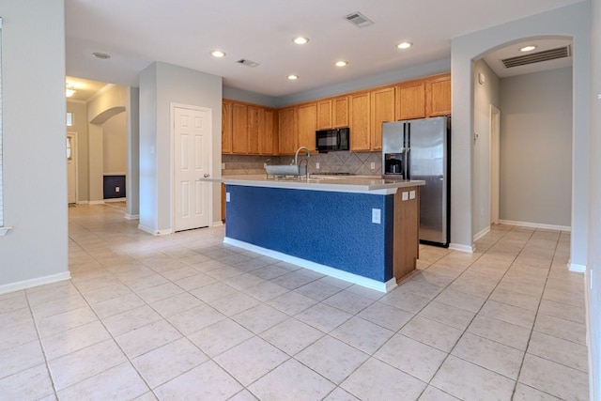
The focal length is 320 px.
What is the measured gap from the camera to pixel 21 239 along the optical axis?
2.78 m

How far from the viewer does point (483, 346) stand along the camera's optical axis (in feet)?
6.24

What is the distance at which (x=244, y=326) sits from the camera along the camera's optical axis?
214 centimetres

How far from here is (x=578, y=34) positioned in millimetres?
3174

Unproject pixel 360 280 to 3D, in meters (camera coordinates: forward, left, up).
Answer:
(2.92, -0.55, -0.73)

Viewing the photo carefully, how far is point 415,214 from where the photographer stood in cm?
324

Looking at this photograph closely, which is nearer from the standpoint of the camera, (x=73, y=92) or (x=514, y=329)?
(x=514, y=329)

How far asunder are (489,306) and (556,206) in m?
4.18

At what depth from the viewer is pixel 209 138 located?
5.64 m

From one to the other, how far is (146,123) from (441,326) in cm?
518

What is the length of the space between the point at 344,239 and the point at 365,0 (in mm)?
2330

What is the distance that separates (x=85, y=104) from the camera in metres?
9.15

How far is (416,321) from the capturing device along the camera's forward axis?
86.8 inches

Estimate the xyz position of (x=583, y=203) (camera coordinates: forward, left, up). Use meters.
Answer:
(3.21, -2.85, -0.03)

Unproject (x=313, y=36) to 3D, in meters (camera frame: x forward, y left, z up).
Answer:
(3.96, -0.16, 2.04)

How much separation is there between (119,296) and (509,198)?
6.31 m

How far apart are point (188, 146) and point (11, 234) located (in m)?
2.97

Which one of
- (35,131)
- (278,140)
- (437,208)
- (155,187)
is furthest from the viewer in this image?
(278,140)

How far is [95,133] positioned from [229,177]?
7320mm

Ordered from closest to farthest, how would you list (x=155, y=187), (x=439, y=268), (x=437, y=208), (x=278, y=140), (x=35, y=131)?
(x=35, y=131) → (x=439, y=268) → (x=437, y=208) → (x=155, y=187) → (x=278, y=140)

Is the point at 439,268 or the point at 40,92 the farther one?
the point at 439,268

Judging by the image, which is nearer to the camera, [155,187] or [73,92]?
[155,187]

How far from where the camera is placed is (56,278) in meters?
2.97
